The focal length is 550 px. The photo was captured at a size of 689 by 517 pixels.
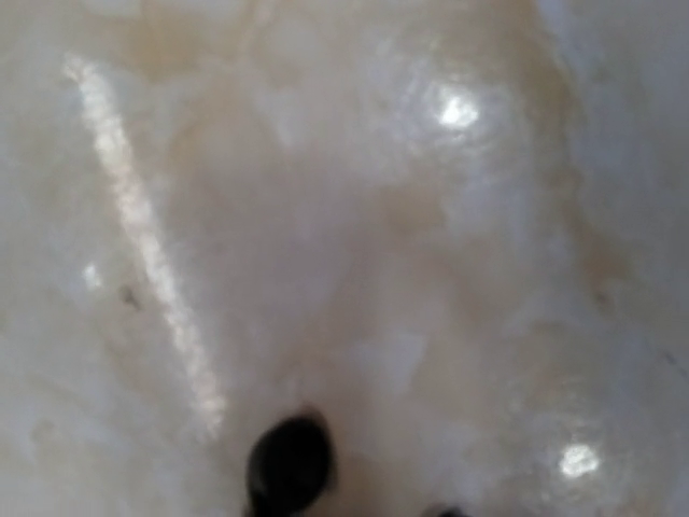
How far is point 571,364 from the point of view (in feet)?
0.29

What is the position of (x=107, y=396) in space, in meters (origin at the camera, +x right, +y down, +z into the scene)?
(-0.042, 0.025, 0.094)

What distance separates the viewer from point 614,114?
0.08 metres

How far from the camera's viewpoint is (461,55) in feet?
0.28

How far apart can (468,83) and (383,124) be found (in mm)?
15

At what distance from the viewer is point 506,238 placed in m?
0.09

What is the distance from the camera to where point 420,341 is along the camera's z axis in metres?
0.09

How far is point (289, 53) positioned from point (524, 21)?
0.127 feet

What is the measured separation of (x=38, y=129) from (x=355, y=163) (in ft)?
0.18

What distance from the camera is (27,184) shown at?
90mm

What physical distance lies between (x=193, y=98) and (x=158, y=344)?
0.138ft

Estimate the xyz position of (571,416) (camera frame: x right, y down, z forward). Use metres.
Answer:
(0.041, 0.028, 0.090)

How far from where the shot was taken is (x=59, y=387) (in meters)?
0.09

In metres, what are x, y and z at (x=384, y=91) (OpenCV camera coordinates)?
(0.007, -0.027, 0.085)

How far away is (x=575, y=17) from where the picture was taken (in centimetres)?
8.2

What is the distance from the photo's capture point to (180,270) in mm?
90

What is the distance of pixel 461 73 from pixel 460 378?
0.05 meters

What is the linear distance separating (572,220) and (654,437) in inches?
1.73
